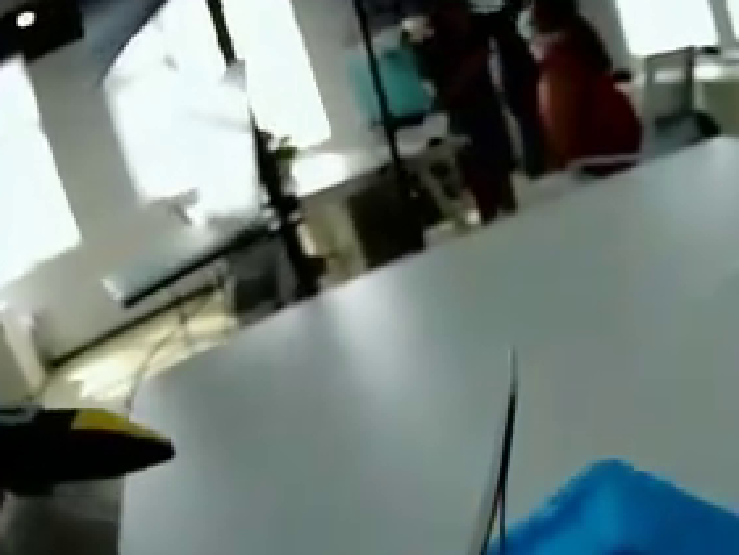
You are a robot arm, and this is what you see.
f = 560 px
Q1. Which sits closer to the camera, the spot at pixel (251, 274) or the spot at pixel (635, 269), in this frame?
A1. The spot at pixel (635, 269).

Q2. I want to know how far the spot at pixel (277, 61) is from the camera. Report lengths in meters.
A2. ~3.935 metres.

Q3. whats closer to the camera the spot at pixel (74, 251) or the spot at pixel (103, 419)
A3. The spot at pixel (103, 419).

Q4. Estimate the camera's range to the spot at pixel (529, 495). Report lengths in meters.
A4. ~0.289 metres.

Q5. Give me the range from the camera to the spot at pixel (130, 485). Report lengths in meters.
A5. ~0.447 metres.

